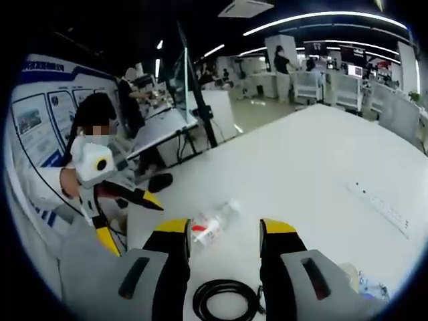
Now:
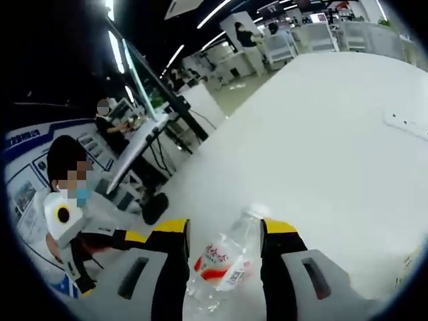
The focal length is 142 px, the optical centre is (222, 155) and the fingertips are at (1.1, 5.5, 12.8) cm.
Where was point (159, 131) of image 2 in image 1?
[186, 129]
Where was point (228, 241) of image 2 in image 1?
[211, 212]
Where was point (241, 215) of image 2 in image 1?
[224, 203]
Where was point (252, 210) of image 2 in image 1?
[230, 202]
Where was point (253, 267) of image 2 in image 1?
[221, 234]
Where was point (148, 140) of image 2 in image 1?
[177, 133]
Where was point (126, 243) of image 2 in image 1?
[141, 199]
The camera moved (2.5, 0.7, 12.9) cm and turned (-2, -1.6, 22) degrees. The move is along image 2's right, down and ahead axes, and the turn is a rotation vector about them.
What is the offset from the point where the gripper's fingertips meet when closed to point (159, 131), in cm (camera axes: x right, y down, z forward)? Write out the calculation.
Match in image 1: (186, 129)
Lens distortion: too large to triangulate
Estimated depth: about 30.9 cm
Right of the camera: about -14.8 cm
Down from the camera: about -5.8 cm
Offset = (right, down, depth) - fingertips = (-14.8, -5.8, 30.9) - (1.1, 5.5, 12.8) = (-15.9, -11.3, 18.1) cm
Between the fingers? no
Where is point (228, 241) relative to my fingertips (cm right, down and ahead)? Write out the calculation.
Match in image 1: (211, 212)
Lens distortion: too large to triangulate
Estimated depth: about 13.7 cm
Right of the camera: about 0.7 cm
Down from the camera: about 9.5 cm
Offset = (right, down, depth) - fingertips = (0.7, 9.5, 13.7) - (1.1, 5.5, 12.8) = (-0.4, 4.0, 0.9) cm
Between the fingers? no
